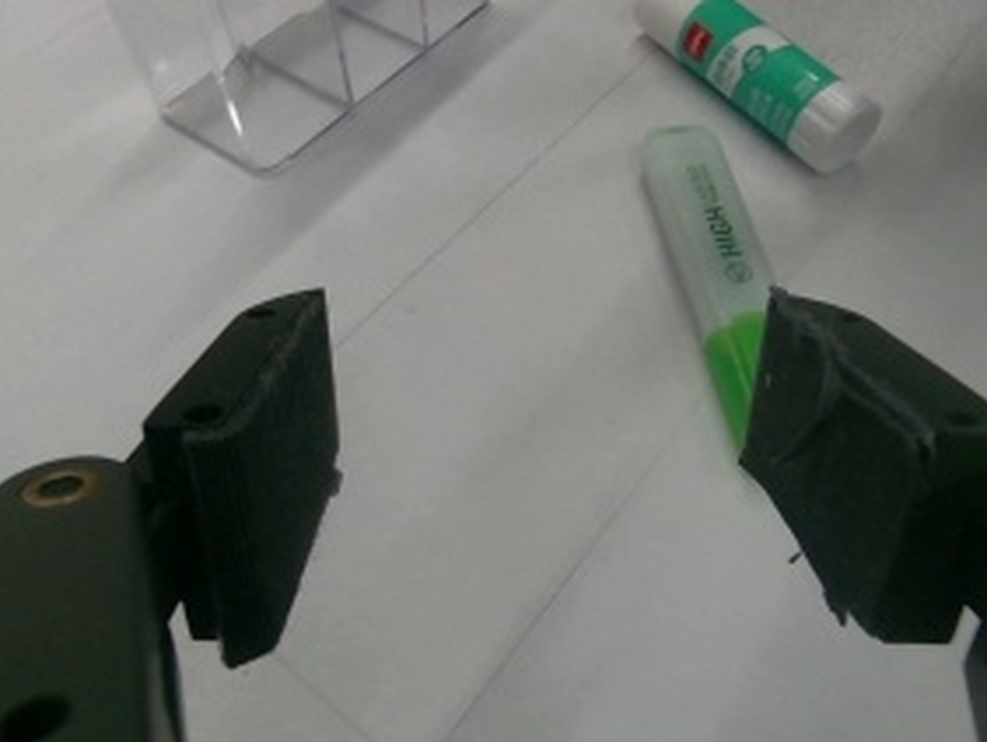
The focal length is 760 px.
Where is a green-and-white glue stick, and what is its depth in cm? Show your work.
Pixel: (708, 229)
Edge pixels: (686, 294), (769, 265)
Span in pixels = sqrt((769 - 686)**2 + (294 - 265)**2) = 88 px
Real span ~ 2.4 cm
Distance = focal length * real span / span in pixels = 760 * 2.4 / 88 = 20.7 cm
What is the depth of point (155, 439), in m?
0.079
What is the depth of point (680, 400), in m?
0.207
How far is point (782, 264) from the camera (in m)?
0.231
